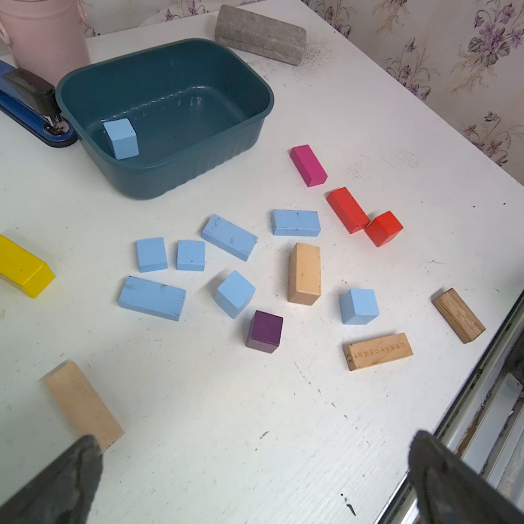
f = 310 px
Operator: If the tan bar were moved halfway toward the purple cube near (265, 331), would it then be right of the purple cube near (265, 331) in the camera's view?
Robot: no
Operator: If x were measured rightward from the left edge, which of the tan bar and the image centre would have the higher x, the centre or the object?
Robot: the centre
